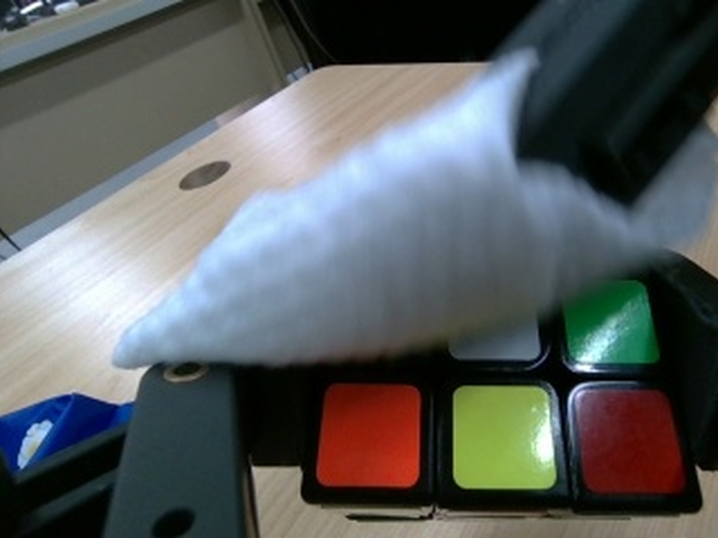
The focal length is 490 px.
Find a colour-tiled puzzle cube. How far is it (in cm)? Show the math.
Pixel: (483, 431)
Endpoints: (311, 411), (676, 394)
Span in the image = sqrt((676 - 311)**2 + (411 - 394)**2) = 365 px
Physical span ~ 5.9 cm
Depth = focal length * physical span / span in the image = 490 * 5.9 / 365 = 7.9 cm
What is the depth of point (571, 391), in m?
0.079
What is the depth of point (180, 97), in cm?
156.5
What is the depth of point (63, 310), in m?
0.325
